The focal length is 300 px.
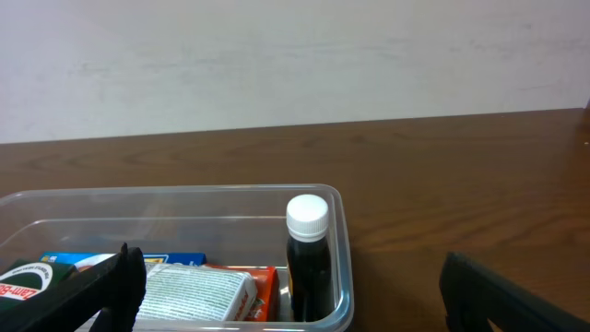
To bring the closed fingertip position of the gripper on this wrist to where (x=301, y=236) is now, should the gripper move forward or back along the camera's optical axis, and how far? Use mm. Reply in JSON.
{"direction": "forward", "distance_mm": 98}

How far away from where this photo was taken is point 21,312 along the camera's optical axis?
0.188 ft

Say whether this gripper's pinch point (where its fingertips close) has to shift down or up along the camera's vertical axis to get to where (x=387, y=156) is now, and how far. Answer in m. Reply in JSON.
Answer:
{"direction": "up", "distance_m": 0.048}

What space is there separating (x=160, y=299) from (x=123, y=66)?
19.99 inches

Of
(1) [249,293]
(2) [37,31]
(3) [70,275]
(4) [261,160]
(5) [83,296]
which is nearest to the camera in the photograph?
(5) [83,296]

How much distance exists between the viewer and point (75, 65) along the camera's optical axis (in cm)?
56.8

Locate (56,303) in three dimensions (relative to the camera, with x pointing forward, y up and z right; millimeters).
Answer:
(61, -29, -49)

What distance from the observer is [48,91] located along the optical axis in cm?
60.0

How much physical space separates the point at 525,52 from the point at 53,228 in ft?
2.44

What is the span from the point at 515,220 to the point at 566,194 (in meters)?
0.10

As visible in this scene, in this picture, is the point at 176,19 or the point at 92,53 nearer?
the point at 176,19

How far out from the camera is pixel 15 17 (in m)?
0.53

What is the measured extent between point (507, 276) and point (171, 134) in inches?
22.83

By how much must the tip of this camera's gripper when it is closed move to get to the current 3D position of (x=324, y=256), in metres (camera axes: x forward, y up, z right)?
(0.108, -0.028, 0.022)

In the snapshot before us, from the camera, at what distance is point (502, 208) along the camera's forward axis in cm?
35.3

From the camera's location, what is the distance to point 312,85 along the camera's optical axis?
55.6 centimetres

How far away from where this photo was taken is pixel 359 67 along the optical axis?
542 mm

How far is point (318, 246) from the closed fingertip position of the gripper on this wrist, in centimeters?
10.6

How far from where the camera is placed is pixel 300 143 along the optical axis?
1.747ft

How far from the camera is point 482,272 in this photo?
77 millimetres

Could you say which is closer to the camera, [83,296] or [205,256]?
[83,296]

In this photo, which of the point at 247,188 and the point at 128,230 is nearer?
the point at 247,188

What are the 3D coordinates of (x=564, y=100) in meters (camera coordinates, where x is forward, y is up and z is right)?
(0.577, 0.124, 0.530)

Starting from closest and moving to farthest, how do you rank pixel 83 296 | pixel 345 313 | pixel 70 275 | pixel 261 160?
pixel 83 296, pixel 345 313, pixel 70 275, pixel 261 160

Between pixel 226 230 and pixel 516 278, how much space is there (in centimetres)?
27.3

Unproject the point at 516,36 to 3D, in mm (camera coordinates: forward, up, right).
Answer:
(518, 225, 393)

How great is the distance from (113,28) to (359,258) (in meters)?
0.56
